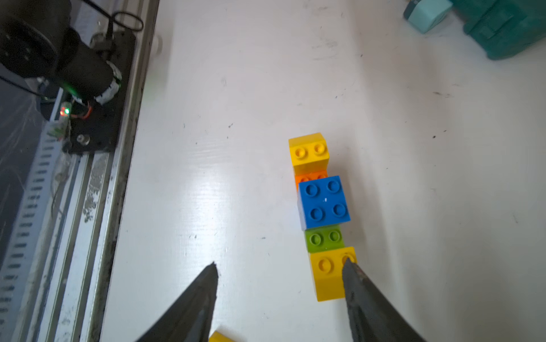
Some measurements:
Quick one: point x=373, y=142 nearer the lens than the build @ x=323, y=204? No.
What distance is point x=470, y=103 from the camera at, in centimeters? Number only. 25.4
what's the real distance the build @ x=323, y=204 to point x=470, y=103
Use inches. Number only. 10.4
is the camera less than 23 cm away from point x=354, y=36 No.
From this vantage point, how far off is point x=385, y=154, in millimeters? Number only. 243
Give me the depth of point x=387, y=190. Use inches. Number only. 9.1
